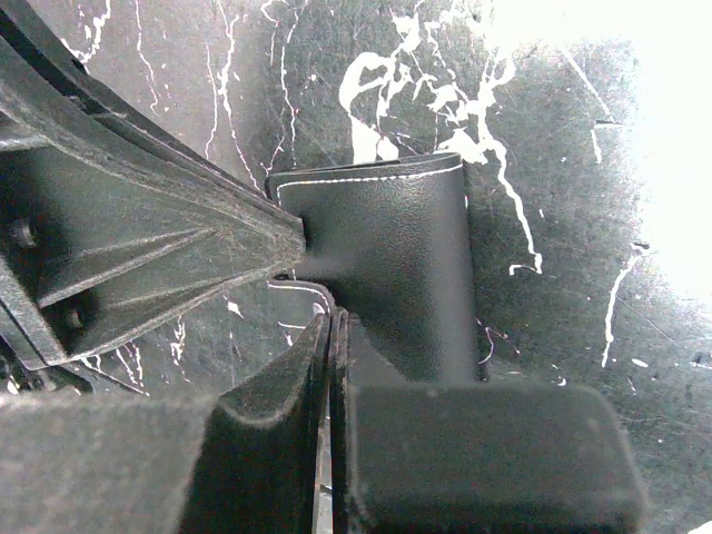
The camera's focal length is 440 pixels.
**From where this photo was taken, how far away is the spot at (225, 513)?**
1.5 inches

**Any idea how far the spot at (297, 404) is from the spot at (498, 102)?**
4.1 inches

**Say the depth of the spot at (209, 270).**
5.4 inches

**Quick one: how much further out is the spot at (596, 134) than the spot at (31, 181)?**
0.8 inches

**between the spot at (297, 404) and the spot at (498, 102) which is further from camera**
the spot at (498, 102)

